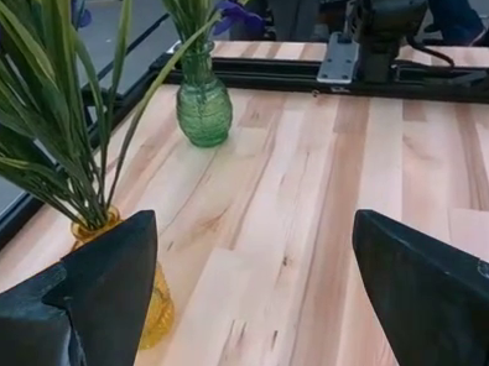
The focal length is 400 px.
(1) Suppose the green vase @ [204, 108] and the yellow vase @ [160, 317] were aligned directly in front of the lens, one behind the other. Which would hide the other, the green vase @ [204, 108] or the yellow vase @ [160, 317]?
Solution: the yellow vase
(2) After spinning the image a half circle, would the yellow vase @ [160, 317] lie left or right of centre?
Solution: right
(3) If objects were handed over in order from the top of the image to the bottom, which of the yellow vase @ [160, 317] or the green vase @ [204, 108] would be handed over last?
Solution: the yellow vase
